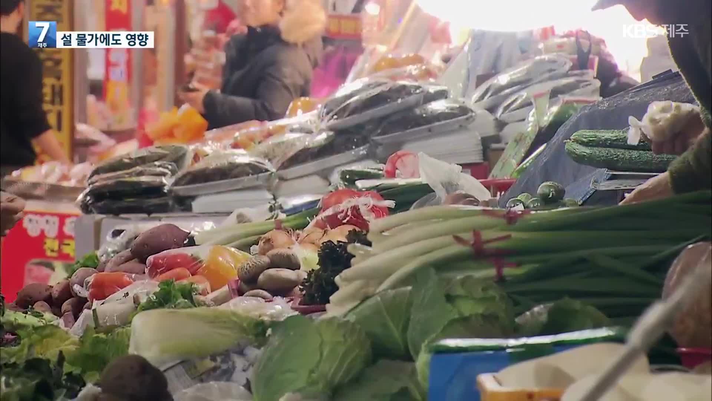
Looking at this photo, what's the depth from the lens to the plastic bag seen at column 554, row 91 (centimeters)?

299.6

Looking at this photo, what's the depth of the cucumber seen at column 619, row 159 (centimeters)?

210.5

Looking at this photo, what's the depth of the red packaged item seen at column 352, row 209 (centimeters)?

239.3

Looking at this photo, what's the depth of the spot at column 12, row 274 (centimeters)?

326.7

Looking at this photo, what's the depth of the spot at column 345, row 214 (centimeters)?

241.0

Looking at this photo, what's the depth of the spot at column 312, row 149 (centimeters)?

322.1

